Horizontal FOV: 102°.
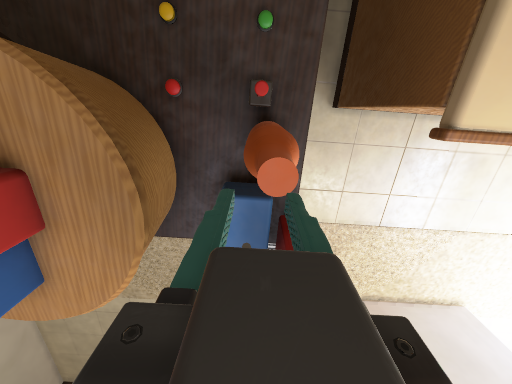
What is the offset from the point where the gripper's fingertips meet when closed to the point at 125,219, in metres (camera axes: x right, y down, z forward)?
(-0.224, 0.040, 0.183)

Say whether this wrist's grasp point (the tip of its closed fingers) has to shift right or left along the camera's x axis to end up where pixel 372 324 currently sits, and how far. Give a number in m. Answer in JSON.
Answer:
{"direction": "right", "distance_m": 0.016}

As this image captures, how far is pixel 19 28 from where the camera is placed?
48.4cm

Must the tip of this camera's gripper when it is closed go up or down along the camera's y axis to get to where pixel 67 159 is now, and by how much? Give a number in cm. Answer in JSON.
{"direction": "up", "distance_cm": 5.6}

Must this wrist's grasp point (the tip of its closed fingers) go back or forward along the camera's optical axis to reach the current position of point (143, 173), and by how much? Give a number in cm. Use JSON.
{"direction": "forward", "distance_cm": 21.8}

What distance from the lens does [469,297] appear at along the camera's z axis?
6.418 feet

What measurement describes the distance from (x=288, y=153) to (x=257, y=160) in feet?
0.163

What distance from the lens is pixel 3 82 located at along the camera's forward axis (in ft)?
0.903

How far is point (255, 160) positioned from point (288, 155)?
0.058 meters

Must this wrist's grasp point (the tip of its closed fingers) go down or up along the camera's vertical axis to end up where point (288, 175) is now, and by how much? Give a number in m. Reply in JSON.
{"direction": "up", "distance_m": 0.029}

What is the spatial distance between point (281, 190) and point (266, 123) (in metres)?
0.243

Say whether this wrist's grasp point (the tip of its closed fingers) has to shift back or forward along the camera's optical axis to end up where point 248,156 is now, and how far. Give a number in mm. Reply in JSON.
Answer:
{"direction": "forward", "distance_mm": 221}

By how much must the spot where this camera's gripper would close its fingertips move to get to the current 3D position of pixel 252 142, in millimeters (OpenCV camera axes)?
(-10, -98, 216)

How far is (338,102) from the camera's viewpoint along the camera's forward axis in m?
1.263

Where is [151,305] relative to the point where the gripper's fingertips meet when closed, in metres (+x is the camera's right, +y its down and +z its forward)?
(-0.032, 0.025, -0.111)

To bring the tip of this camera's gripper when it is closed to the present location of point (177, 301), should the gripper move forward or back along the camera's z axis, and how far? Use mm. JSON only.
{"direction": "back", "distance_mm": 101}

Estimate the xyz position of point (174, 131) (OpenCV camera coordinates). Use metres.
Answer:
(-0.223, -0.165, 0.568)

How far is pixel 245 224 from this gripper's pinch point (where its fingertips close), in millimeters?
391

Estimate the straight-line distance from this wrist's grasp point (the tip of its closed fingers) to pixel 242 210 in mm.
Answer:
370

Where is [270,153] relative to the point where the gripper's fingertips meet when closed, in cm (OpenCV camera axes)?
(1.8, -6.2, 13.2)
